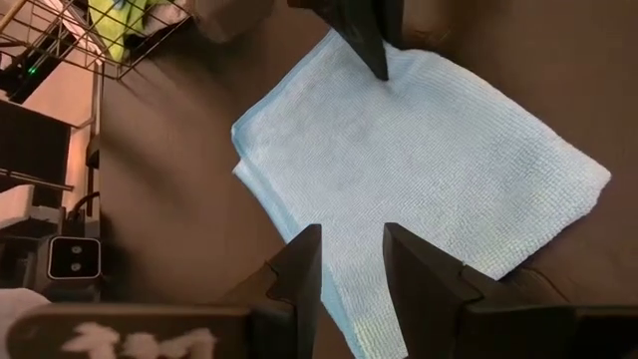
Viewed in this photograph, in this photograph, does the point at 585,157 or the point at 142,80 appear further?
the point at 142,80

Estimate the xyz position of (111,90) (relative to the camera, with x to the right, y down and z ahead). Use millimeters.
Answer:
(-281, -123, 429)

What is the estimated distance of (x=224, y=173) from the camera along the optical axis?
27.7 cm

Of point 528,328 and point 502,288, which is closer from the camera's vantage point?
point 528,328

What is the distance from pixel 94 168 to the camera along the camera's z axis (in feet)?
1.320

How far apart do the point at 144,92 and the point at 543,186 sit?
407 millimetres

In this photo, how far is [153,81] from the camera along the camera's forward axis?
1.244ft

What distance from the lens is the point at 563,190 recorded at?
155mm

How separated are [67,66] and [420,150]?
623 mm

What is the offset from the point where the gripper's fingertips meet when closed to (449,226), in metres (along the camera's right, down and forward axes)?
(0.060, 0.006, 0.067)

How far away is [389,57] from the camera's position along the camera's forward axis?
222 mm

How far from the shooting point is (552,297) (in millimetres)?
146

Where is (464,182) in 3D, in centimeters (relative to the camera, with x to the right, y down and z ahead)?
(7.9, 0.1, 17.8)

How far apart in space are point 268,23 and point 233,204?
0.173 m

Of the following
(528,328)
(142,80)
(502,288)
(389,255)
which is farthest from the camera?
(142,80)

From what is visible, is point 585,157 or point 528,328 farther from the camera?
point 585,157

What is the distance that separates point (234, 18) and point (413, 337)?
0.153 meters

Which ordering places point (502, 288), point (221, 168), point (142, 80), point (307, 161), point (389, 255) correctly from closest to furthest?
1. point (502, 288)
2. point (389, 255)
3. point (307, 161)
4. point (221, 168)
5. point (142, 80)

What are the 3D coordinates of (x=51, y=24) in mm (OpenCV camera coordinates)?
(-439, -256, 521)

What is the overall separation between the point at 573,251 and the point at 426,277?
0.120 metres

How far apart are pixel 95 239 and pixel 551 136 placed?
40.0 centimetres

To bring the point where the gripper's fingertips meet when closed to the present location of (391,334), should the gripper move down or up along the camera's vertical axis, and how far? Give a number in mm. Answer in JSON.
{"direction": "down", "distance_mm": 65}

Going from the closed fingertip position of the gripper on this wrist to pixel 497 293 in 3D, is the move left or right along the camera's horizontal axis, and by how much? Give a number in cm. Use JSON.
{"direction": "right", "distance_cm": 2.3}

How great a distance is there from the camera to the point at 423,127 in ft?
0.652

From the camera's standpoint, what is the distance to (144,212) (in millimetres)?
320

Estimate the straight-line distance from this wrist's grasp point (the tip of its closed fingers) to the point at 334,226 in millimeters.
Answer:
103

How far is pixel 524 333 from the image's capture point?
0.042 metres
